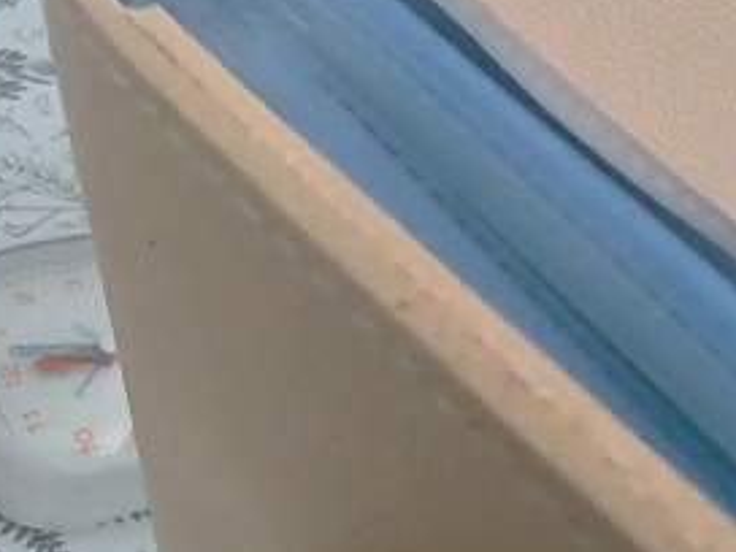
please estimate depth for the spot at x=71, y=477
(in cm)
32.5 cm
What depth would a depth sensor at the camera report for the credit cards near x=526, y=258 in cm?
7.5 cm
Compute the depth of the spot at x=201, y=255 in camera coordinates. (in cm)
7.6 cm
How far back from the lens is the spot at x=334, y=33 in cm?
7.9 cm
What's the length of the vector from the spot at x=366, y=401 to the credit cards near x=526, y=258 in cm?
1.7 cm
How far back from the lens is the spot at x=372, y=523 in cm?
7.4 cm
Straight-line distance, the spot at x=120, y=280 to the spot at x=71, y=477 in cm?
24.9 cm
